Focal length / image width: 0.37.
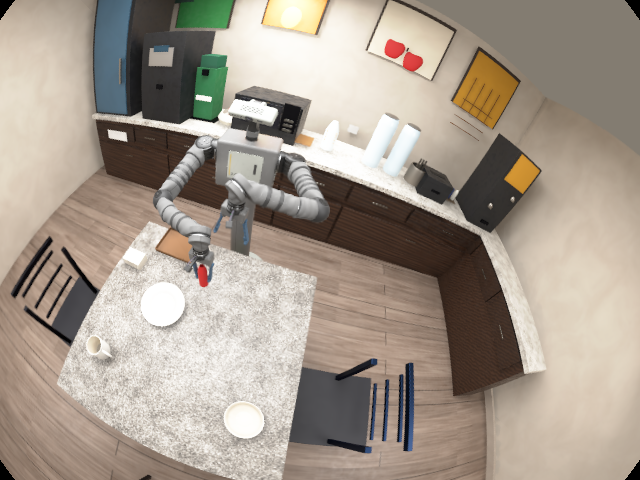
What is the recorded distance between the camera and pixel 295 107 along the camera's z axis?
169.0 centimetres

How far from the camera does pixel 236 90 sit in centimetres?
242.4

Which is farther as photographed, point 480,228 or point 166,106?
point 480,228

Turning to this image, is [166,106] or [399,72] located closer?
[166,106]

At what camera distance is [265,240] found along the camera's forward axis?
7.723 ft

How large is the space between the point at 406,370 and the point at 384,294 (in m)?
1.466

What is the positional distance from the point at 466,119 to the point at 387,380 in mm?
2968

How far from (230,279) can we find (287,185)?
3.951 feet

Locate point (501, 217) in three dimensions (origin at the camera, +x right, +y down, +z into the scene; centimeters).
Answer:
(197.3, -24.5, 200.4)

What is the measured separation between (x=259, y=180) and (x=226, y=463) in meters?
1.327

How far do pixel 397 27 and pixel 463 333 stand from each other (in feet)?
10.807

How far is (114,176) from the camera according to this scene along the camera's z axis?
221.5cm

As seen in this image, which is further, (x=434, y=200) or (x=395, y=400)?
(x=434, y=200)

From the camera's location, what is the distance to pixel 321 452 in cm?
119.0

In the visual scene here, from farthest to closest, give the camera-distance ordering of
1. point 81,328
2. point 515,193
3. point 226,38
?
point 226,38
point 515,193
point 81,328

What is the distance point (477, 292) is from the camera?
78.13 inches

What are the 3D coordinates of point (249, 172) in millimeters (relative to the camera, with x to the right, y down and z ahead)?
(-356, -341, 1114)

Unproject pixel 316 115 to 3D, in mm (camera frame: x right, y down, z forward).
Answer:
(-43, -1532, 2603)

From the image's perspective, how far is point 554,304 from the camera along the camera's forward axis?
4.539 feet

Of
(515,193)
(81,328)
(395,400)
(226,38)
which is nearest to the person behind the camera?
(81,328)

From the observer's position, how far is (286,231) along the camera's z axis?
2.525 meters

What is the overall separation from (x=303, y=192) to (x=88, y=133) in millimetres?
3280

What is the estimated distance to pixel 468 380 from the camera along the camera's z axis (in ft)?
5.341
